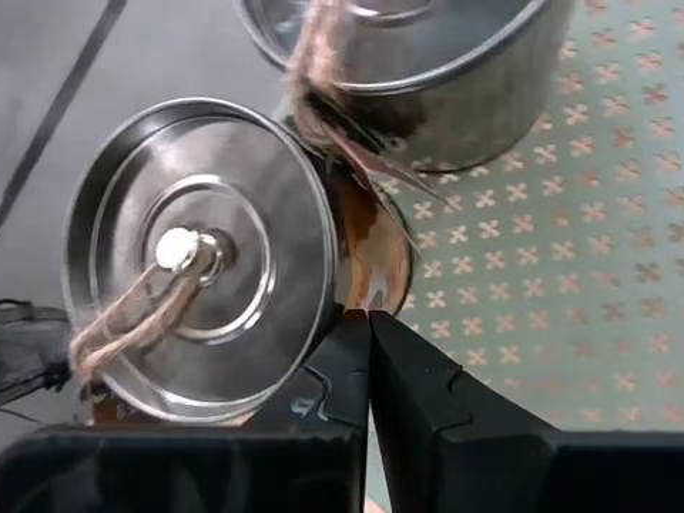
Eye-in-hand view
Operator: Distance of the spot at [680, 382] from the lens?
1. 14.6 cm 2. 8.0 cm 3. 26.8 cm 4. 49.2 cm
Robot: 3
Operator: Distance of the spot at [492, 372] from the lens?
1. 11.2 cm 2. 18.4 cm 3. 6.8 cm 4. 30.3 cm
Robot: 4
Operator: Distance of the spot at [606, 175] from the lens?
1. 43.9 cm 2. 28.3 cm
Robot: 2
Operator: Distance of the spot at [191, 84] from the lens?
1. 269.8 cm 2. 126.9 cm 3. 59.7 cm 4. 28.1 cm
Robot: 2
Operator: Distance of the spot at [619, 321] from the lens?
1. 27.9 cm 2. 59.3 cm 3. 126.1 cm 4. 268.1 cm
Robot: 1
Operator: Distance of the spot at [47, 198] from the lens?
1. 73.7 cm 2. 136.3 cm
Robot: 2
